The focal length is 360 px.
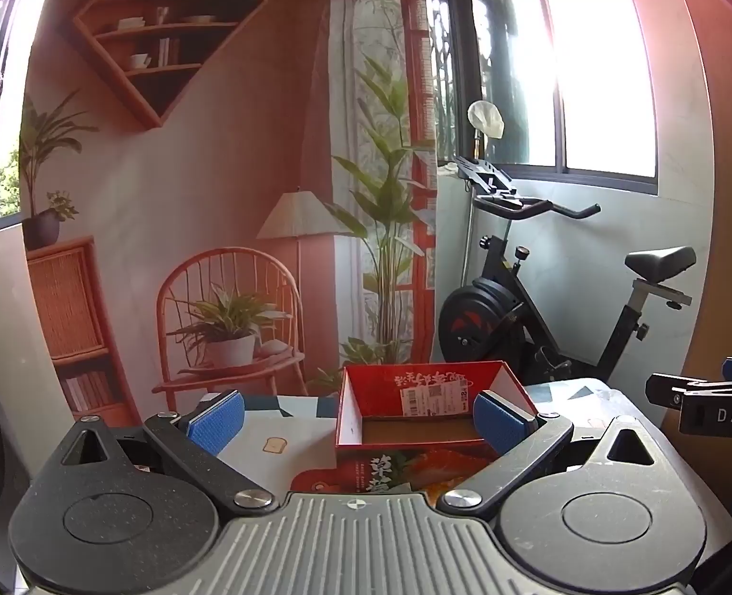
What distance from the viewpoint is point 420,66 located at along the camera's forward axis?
1.009 meters

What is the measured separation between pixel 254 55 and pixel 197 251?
54.9cm

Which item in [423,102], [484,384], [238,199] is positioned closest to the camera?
[484,384]

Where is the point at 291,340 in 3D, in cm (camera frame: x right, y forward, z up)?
(-22.2, 104.1, -12.8)

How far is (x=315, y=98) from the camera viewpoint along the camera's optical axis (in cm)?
87.6

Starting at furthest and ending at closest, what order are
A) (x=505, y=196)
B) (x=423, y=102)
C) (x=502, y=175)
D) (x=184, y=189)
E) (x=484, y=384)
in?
(x=502, y=175), (x=505, y=196), (x=423, y=102), (x=184, y=189), (x=484, y=384)

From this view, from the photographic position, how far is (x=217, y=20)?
66.7cm

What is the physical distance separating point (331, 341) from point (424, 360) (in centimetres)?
41.2

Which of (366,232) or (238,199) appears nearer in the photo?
(238,199)

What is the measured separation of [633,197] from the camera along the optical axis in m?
0.991

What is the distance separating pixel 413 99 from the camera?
1.030 m

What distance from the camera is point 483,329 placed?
140.7cm

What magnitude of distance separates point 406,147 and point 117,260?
0.901 metres

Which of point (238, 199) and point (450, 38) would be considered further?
point (450, 38)

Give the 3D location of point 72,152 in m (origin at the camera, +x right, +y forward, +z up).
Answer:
(-0.706, 0.587, 0.360)

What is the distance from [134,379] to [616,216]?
167.4 cm

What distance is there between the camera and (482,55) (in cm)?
158.6

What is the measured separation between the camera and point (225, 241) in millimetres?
861

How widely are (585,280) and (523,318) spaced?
12.83 inches

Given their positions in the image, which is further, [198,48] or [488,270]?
[488,270]

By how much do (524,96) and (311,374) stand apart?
5.392ft

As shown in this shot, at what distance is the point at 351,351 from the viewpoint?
1.152m

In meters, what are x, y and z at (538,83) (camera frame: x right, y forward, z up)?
(0.852, 1.369, 1.056)
